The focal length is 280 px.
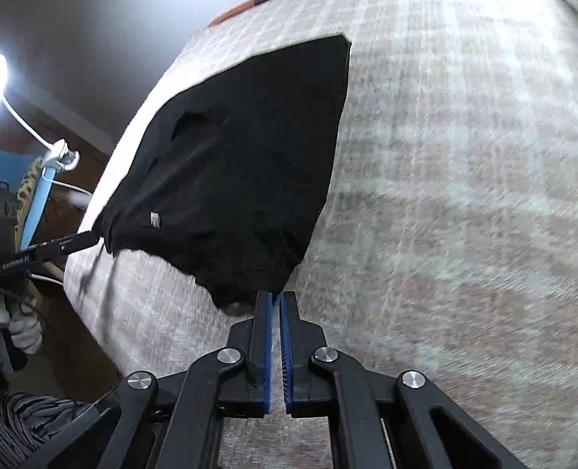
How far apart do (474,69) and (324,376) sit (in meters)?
0.20

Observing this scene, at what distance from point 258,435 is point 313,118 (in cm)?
19.3

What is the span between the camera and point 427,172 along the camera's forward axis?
0.429 ft

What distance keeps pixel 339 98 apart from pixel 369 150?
0.05 metres

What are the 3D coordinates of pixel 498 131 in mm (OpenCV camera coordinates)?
(115, -54, 115)

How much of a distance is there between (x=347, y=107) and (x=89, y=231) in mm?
283

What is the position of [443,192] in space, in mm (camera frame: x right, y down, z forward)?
(75, -20, 123)

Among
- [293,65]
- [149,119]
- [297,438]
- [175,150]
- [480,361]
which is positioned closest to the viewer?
[480,361]

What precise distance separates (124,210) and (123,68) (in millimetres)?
830

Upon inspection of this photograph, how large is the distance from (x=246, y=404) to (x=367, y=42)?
25.4 cm

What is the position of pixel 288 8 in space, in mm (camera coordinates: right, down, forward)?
(6, -313, 303)

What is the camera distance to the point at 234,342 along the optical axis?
0.287ft

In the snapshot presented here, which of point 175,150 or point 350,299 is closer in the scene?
point 350,299

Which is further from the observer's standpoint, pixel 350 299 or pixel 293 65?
pixel 293 65

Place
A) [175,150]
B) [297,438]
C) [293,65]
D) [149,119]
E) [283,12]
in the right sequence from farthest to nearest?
[149,119], [283,12], [175,150], [293,65], [297,438]

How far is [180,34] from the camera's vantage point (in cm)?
56.4

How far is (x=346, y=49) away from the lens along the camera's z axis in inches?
7.75

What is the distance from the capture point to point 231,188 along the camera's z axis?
182 mm

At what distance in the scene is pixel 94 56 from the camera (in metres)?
0.67

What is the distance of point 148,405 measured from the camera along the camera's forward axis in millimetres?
57

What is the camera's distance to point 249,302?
155 mm

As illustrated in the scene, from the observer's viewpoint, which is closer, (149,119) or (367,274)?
(367,274)

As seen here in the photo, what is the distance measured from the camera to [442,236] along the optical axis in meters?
0.12
